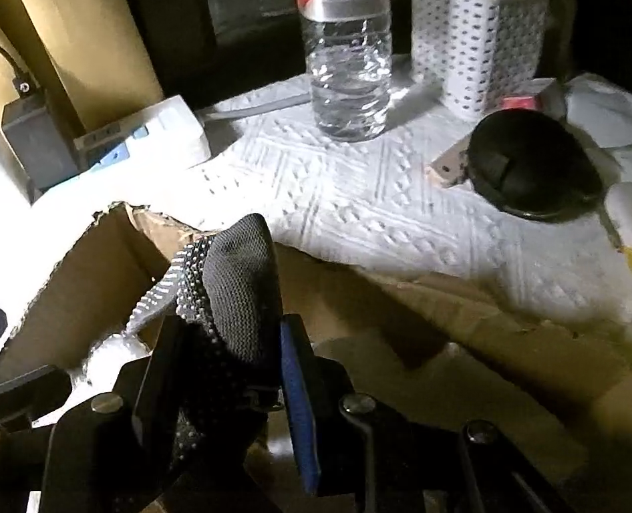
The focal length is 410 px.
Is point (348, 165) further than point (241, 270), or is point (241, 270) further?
point (348, 165)

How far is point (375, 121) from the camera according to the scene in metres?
0.301

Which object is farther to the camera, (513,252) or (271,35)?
(271,35)

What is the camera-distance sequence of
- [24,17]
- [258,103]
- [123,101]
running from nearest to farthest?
[24,17] < [123,101] < [258,103]

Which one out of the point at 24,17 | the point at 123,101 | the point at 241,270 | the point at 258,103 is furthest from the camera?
the point at 258,103

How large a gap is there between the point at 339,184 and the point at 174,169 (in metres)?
0.124

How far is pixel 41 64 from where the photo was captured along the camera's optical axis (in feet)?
0.733

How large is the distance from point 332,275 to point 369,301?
0.019 meters

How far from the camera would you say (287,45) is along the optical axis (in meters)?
0.409

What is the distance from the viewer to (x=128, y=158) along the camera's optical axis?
0.888ft

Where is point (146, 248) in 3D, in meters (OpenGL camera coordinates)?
(-0.089, 0.003, -0.202)

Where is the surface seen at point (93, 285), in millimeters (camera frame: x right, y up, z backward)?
(-110, -17, -183)

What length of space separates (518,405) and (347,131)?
0.742ft

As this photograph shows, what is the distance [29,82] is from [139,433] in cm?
26.0

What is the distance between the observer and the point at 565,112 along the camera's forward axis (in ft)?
0.966

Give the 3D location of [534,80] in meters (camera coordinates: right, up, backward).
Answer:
(0.201, 0.145, -0.302)

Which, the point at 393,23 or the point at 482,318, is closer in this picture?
the point at 482,318

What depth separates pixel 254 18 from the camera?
0.453m

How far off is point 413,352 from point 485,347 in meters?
0.033

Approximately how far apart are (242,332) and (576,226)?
0.826 feet

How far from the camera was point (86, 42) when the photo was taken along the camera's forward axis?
0.226 meters

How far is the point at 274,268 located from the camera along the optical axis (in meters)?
0.135

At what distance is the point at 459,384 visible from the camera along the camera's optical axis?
0.152 m
